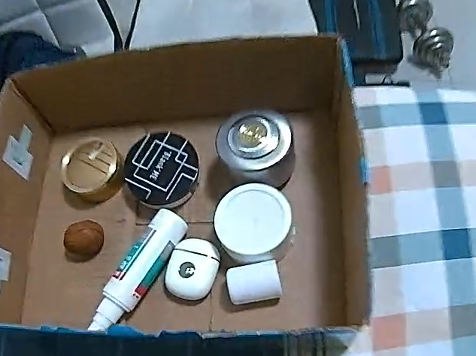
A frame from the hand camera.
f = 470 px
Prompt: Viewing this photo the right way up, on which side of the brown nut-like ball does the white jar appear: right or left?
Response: Right.

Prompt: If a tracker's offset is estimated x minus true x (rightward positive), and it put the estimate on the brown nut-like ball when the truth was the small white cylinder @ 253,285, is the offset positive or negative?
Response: Negative.

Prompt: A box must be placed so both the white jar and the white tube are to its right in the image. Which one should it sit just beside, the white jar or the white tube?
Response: The white tube.

